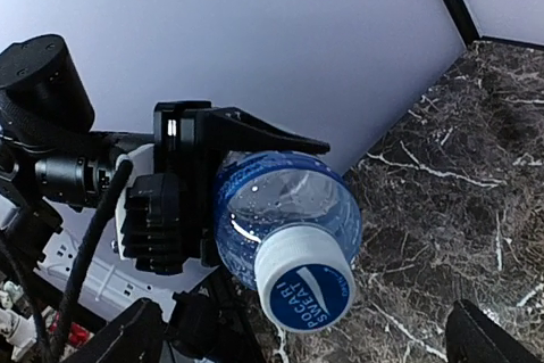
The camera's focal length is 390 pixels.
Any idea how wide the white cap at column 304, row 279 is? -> That'd be about 2.8 centimetres.
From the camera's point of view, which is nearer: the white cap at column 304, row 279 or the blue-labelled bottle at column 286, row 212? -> The closer one is the white cap.
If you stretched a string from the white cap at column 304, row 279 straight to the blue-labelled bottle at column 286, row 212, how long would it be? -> That's roughly 4.4 centimetres.
